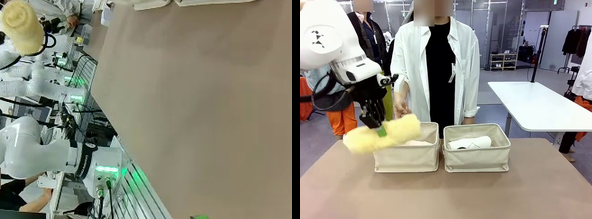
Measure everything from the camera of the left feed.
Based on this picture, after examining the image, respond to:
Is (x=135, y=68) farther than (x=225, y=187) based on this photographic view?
Yes

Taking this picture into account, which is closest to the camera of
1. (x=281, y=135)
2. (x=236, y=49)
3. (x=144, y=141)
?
(x=281, y=135)

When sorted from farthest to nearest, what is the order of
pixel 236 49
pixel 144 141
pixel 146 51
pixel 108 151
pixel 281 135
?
pixel 108 151 > pixel 146 51 > pixel 144 141 > pixel 236 49 > pixel 281 135

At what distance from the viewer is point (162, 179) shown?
1.697 feet

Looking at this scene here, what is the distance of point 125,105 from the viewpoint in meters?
0.788

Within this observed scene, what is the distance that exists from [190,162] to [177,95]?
0.453ft

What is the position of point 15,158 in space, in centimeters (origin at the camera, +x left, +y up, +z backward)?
(41.3, -15.1, -97.2)

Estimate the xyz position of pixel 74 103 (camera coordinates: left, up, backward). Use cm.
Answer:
(49.2, 4.7, -223.1)

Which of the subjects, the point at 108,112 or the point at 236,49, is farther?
the point at 108,112

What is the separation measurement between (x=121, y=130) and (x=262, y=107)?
468 millimetres

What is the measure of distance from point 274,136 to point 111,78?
2.347ft

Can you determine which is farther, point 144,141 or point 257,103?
point 144,141

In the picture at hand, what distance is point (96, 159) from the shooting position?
3.538 feet

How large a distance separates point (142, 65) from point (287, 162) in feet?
1.648

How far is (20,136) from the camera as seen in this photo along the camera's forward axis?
3.220 feet

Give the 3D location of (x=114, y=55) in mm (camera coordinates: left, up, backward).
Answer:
(94, 169, -1011)

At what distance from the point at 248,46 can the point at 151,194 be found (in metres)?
0.567

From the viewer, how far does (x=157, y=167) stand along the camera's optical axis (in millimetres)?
552

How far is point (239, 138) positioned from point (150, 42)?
1.367 feet

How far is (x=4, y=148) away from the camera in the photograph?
979 mm

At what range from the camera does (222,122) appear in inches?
16.22

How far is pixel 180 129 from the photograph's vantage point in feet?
1.670

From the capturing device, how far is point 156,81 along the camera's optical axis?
25.63 inches
